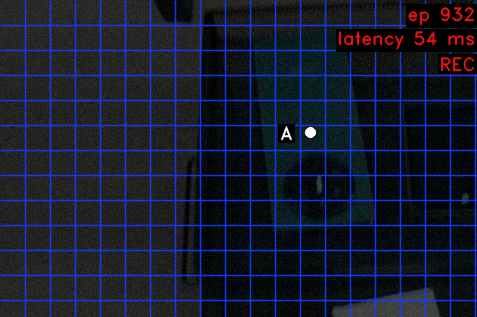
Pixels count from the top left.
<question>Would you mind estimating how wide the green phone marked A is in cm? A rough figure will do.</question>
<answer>Approx. 7 cm</answer>
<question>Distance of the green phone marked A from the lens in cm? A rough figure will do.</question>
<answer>Approx. 39 cm</answer>
